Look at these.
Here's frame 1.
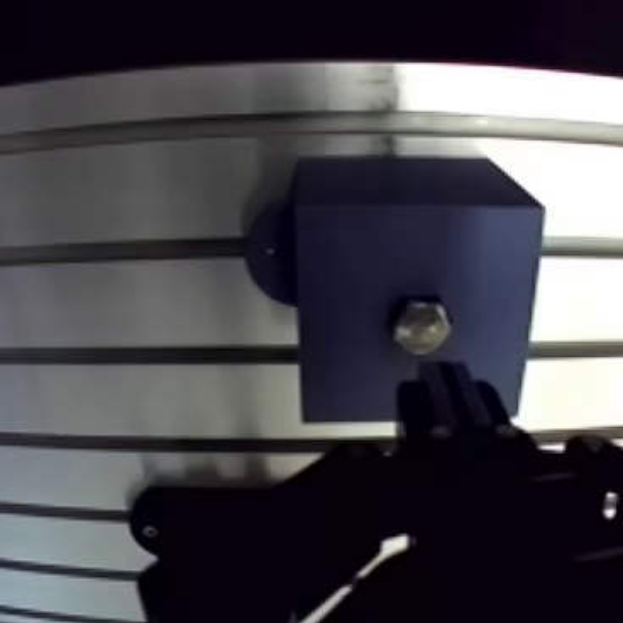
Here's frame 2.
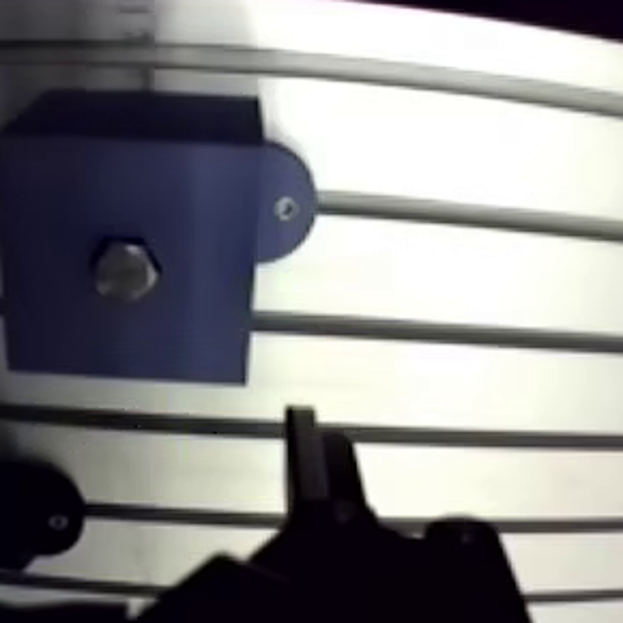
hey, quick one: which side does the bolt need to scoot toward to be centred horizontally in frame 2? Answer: right
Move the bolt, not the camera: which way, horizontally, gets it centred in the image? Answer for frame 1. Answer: left
